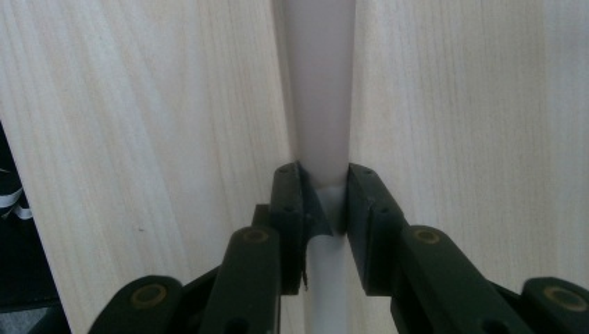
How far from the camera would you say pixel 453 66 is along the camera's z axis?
0.103 meters

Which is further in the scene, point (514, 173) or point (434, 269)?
point (514, 173)

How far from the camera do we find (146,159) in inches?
4.31

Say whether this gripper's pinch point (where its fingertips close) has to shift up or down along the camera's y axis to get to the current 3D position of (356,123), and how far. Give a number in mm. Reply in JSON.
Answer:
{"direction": "up", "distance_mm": 24}

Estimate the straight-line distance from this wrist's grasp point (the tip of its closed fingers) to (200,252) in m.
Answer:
0.052

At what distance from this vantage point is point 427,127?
0.107m

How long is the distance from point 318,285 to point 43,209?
0.106 metres

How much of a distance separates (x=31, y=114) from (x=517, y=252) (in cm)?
18.9

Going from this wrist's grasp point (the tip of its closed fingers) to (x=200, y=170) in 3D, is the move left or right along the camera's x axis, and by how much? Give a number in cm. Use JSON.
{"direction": "left", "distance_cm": 4.3}

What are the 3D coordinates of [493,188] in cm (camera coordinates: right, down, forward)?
(7.5, 0.8, 11.2)

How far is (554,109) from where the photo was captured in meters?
0.107

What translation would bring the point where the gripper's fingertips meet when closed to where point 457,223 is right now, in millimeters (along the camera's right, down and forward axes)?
(54, 13, 3)

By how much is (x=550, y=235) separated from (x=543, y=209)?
1.2 centimetres

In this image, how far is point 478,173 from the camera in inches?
4.38

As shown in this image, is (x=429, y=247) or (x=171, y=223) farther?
(x=171, y=223)

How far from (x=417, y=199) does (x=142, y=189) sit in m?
0.103

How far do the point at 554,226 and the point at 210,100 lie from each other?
0.455ft

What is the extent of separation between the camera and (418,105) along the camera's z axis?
10.6 centimetres

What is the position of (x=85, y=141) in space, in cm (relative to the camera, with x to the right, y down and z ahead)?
(-7.5, -1.0, 10.8)

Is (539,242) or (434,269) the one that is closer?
(434,269)

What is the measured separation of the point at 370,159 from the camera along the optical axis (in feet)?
0.358

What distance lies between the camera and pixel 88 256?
11.8 cm

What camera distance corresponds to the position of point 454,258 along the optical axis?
62 mm

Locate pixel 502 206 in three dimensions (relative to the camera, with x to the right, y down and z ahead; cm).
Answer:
(8.0, 1.5, 11.4)

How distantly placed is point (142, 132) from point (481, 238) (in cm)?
13.4
